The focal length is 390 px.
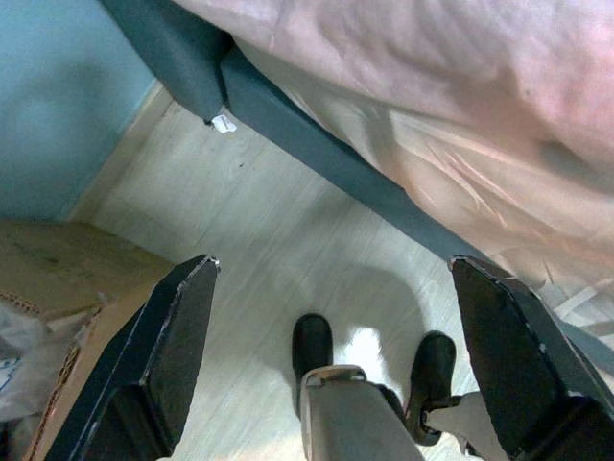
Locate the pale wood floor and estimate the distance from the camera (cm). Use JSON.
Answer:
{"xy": [239, 250], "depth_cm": 65.0}

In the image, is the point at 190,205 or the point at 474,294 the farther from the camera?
the point at 190,205

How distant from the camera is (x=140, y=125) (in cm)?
60.8

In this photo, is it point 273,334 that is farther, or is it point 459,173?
point 273,334

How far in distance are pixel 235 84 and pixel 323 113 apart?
0.235 metres

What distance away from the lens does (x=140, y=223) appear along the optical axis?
2.104 feet

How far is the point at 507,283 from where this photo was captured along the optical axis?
8.5cm

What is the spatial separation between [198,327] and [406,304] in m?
0.610

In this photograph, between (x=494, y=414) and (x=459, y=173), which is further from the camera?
(x=459, y=173)

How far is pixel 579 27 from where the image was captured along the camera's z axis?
14.8cm

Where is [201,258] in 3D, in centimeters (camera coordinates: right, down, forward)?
(-2.8, 0.8, 10.1)

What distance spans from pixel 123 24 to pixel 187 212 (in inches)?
11.54

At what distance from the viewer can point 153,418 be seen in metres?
0.071

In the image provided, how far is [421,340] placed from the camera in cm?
67.0

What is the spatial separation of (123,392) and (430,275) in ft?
2.145

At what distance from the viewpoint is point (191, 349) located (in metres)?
0.088

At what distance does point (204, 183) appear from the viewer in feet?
2.117

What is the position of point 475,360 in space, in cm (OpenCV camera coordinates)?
(4.1, 3.3, 9.5)
